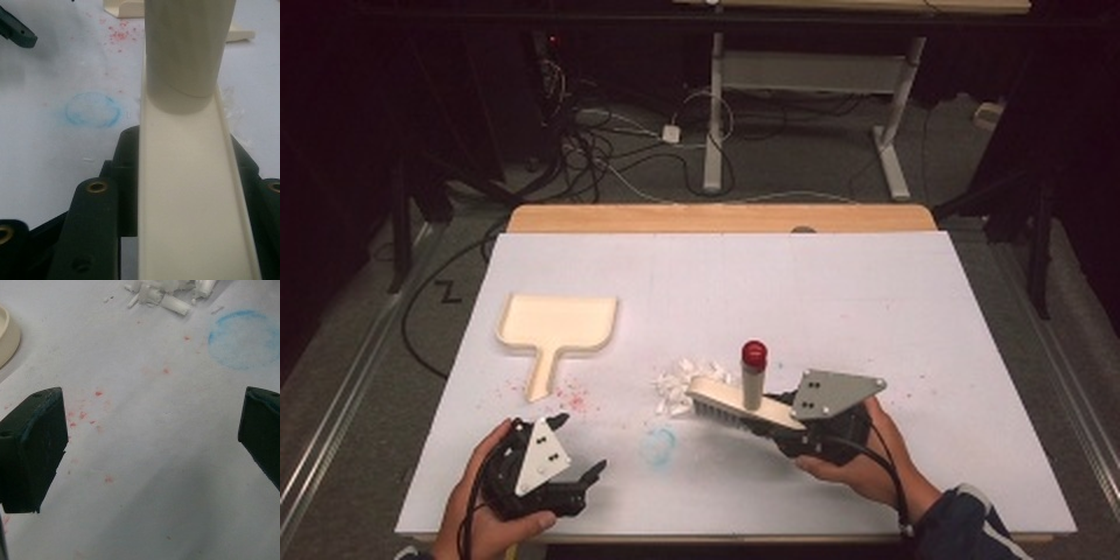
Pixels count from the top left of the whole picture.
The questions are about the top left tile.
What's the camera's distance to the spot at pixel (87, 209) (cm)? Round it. 7 cm.
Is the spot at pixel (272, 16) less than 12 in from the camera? No.
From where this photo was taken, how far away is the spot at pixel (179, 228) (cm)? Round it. 7 cm.
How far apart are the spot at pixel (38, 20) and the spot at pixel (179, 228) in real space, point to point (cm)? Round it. 33 cm.
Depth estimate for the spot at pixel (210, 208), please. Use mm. 71 mm.
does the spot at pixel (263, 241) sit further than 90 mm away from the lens No.
